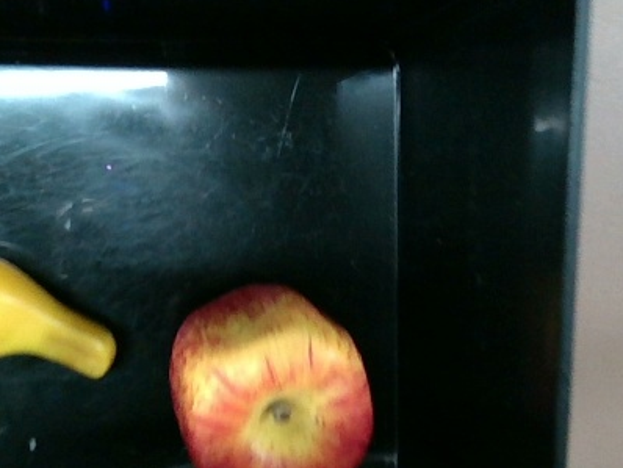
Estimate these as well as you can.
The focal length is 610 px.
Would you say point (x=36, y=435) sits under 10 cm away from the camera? No.
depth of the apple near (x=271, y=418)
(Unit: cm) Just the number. 18.6
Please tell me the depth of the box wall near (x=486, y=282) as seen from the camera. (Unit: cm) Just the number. 20.5
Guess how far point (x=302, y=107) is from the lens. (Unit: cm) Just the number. 24.5
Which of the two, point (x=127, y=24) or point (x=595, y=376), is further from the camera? point (x=595, y=376)
